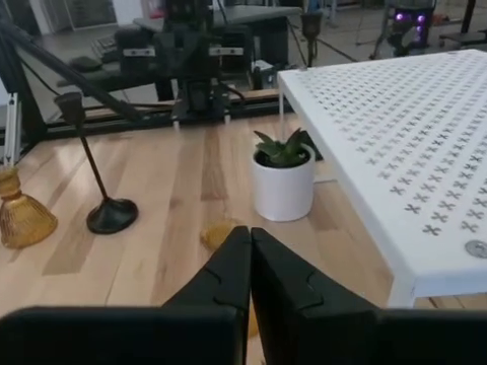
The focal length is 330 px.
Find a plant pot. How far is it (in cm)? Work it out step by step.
Location: (282, 187)
Opposite edges: (254, 185), (312, 182)
Size in the image = √((312 − 254)² + (185 − 182)²) = 58 px
True size ≈ 6.8 cm
Depth = focal length × true size / size in the image = 330 × 6.8 / 58 = 38.7 cm
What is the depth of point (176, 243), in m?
0.384
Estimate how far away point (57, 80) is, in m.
0.732
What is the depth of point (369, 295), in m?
0.297
